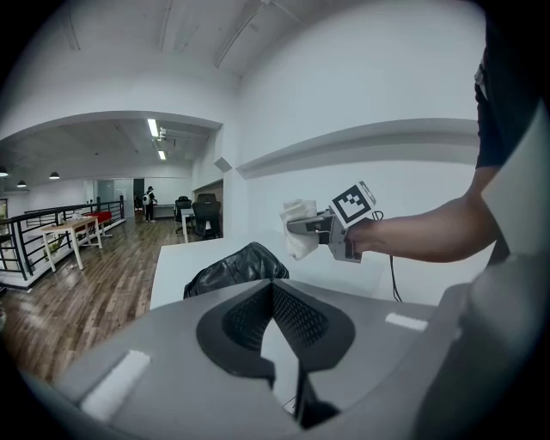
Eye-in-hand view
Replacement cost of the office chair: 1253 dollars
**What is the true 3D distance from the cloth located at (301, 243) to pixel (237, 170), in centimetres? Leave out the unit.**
162.7

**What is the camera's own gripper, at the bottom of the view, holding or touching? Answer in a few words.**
Nothing that can be seen

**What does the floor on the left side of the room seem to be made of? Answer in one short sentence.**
The floor seems to be made of wood planks.

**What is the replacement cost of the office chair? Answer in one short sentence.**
The replacement cost of the office chair is 1253 dollars.

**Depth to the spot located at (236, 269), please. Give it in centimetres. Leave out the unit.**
43.5

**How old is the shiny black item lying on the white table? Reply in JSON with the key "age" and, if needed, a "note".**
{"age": null, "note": "The photo can't show how old the black item is."}

